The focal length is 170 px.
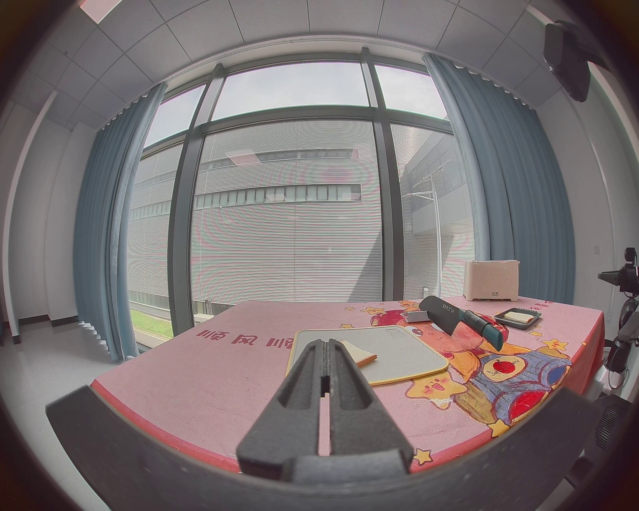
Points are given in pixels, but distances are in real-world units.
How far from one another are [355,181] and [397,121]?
619 millimetres

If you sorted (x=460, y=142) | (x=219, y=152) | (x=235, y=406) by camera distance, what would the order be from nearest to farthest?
(x=235, y=406), (x=460, y=142), (x=219, y=152)

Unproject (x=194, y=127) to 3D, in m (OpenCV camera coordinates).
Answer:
(-1.010, -1.045, 1.022)

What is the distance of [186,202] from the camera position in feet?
3.613

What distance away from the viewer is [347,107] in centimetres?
101.7

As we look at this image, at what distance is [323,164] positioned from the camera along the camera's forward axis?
1.081 metres

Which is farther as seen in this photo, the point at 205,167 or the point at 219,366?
the point at 205,167

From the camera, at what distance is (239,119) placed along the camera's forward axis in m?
1.067

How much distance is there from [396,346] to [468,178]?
4.163ft

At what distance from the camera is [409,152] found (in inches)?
40.03

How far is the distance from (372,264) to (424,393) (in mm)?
928

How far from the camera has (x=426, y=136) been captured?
1.010 meters

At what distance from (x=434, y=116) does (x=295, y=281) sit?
5.514 ft

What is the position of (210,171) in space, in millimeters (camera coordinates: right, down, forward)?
(-842, -653, 1137)

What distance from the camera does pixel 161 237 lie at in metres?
1.134

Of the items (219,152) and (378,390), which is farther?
(219,152)

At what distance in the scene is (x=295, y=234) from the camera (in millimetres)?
1088

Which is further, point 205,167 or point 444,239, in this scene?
point 205,167

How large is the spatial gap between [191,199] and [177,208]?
0.156 m

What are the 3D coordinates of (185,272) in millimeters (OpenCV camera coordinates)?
(-1007, 124, 1110)

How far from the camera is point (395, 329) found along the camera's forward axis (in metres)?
0.379

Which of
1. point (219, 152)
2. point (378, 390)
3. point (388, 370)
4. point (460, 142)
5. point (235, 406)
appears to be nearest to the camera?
point (235, 406)

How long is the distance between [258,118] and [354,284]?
1.408 metres
